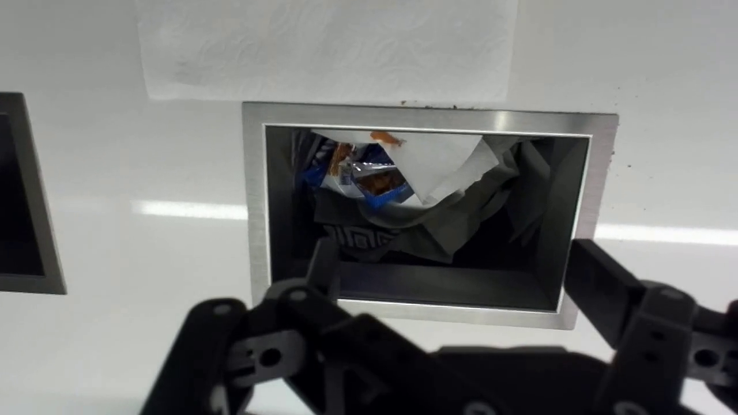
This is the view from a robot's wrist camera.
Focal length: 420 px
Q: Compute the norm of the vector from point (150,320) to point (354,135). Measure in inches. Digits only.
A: 10.9
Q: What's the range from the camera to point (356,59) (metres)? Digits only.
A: 0.319
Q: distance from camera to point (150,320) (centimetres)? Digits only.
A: 41.0
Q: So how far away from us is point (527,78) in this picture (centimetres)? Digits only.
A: 31.3
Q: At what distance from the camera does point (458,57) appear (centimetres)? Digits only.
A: 31.2
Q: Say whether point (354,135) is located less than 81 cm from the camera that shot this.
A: yes
